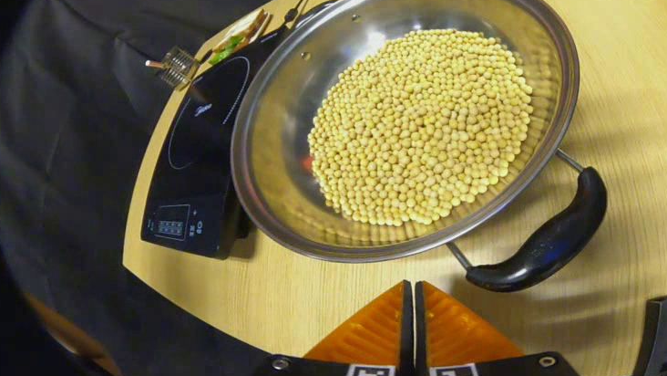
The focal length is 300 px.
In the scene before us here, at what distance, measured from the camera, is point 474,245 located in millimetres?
180

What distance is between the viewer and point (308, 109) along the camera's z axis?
0.270m

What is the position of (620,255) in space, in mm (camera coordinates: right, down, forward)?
(173, 51, 117)

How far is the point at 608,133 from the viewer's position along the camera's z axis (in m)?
0.145

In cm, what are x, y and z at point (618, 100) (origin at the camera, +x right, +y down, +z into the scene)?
(21.5, -7.9, 14.5)

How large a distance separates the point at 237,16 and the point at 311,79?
2.717 ft

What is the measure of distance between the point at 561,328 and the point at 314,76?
12.13 inches

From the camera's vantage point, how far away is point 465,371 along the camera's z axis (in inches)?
2.40

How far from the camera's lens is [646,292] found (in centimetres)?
9.6

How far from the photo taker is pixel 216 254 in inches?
10.12

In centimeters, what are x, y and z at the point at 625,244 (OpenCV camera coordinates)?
(17.8, 4.3, 11.8)

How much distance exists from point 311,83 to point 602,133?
0.840 ft

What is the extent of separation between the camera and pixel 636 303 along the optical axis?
99mm

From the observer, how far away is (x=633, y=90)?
13.7 cm

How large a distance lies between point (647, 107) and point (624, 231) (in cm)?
12.2

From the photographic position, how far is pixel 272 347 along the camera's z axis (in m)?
0.247
